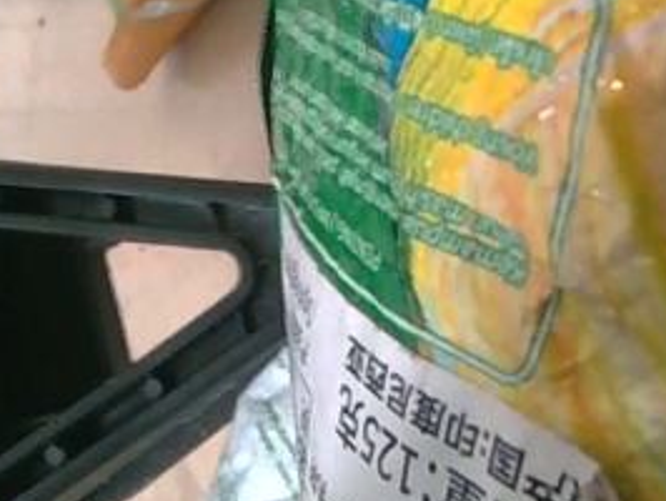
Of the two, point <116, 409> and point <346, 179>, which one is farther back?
Point <116, 409>
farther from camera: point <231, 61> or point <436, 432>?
Point <231, 61>
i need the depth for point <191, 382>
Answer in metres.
0.140 m
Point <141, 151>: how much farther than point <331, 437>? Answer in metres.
0.298 m
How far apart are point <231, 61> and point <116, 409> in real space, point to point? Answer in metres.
0.157 m
